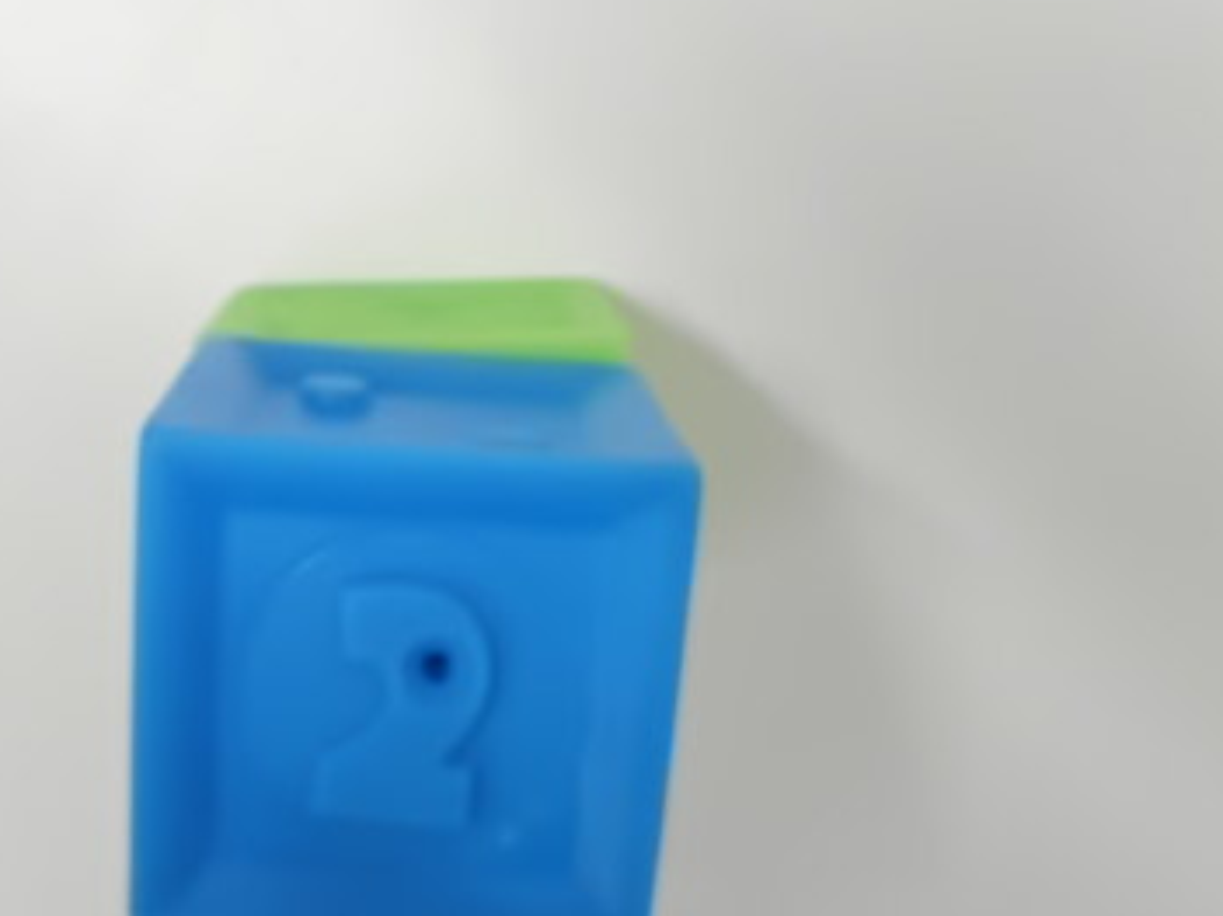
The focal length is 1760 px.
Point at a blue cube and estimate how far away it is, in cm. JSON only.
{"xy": [416, 559], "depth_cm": 17.1}
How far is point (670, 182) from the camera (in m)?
0.260
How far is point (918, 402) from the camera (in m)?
0.270
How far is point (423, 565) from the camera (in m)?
0.172
